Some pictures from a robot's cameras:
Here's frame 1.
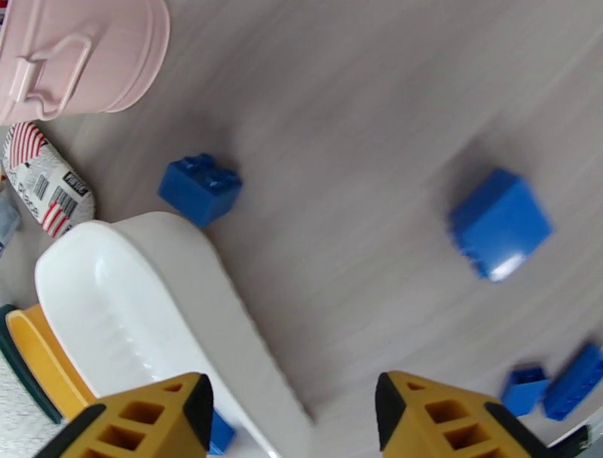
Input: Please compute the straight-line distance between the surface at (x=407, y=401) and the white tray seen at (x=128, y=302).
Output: 231 millimeters
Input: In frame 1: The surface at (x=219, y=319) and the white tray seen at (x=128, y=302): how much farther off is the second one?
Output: 71 millimeters
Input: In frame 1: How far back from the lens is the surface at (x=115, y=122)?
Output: 180 millimeters
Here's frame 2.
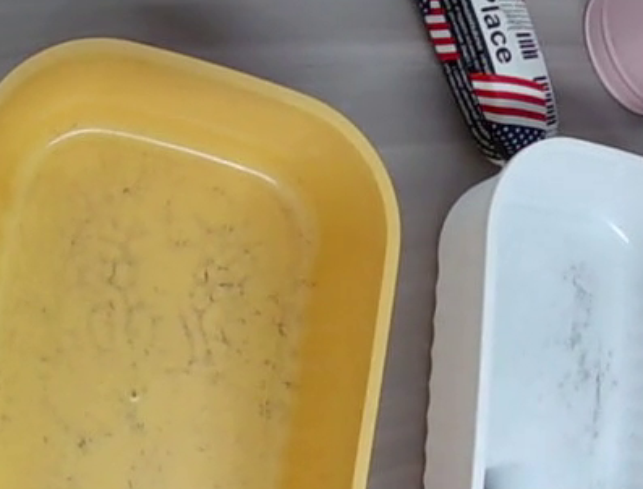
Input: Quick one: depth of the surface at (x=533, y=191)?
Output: 341 millimeters
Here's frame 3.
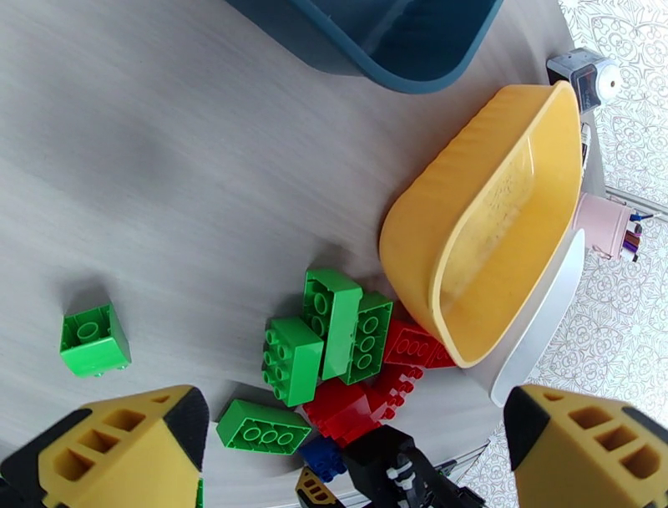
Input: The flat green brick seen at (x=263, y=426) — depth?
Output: 212 millimeters
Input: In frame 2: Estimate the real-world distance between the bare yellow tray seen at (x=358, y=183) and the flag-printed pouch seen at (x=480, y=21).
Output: 120 millimeters
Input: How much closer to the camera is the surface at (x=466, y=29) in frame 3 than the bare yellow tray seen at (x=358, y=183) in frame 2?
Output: 115 millimeters
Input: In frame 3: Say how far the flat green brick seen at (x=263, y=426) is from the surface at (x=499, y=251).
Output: 277 millimeters
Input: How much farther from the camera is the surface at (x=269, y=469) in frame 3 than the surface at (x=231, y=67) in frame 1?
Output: 111 millimeters
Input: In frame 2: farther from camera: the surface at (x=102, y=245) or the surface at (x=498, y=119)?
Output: The surface at (x=498, y=119)
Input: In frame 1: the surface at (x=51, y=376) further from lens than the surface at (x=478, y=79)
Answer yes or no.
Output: Yes
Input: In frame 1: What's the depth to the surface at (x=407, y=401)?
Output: 69 millimeters
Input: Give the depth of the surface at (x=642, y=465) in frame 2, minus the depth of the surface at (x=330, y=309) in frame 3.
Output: 149 millimeters
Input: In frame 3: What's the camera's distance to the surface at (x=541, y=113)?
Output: 208 millimeters
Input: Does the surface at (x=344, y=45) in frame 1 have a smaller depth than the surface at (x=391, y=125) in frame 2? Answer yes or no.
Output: Yes
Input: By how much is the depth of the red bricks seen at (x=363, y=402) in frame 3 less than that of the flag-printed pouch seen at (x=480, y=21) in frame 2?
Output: 74 millimeters
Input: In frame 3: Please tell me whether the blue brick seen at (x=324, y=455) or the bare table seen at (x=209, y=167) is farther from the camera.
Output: The blue brick
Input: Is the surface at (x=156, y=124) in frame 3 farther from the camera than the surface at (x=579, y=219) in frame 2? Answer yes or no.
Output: No
